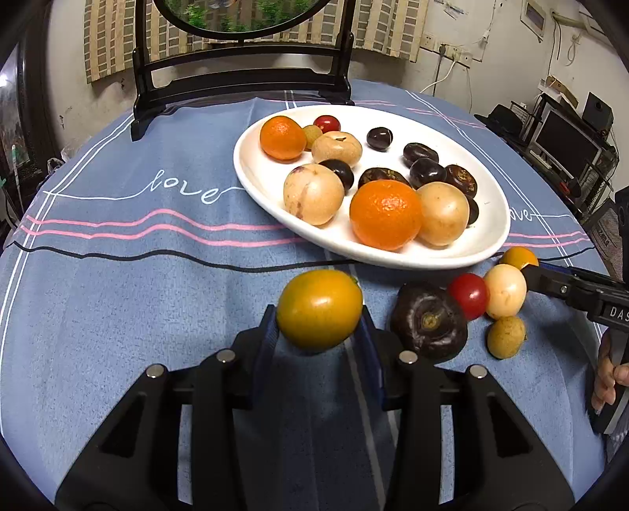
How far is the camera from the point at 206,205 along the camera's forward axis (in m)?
0.17

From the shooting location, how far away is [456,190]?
0.482 ft

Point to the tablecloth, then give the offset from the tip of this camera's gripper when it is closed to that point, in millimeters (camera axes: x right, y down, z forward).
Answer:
[118,275], offset (-128, -17, -11)

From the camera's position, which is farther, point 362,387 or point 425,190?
point 425,190

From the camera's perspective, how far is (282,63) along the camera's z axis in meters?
0.78

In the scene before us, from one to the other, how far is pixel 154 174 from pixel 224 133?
0.354 ft

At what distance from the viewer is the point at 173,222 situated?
0.464 feet

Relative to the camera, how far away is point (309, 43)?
2.266 feet

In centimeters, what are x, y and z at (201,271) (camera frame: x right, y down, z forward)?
(-6.6, 1.3, 13.1)

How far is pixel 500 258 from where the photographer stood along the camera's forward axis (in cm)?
17.3

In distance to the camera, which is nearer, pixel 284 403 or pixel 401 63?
pixel 284 403

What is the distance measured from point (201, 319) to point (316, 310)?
0.06m

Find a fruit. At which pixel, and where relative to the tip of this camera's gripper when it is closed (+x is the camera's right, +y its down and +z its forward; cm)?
(319, 309), offset (0.3, -1.1, -3.6)

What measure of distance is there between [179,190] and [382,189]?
14.9cm

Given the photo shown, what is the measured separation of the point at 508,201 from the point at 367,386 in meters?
0.29

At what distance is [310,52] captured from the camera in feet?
0.99

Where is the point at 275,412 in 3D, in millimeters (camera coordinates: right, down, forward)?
(-18, 76, 93)

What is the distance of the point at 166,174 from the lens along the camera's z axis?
6.66 inches

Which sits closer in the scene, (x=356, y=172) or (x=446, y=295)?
(x=446, y=295)
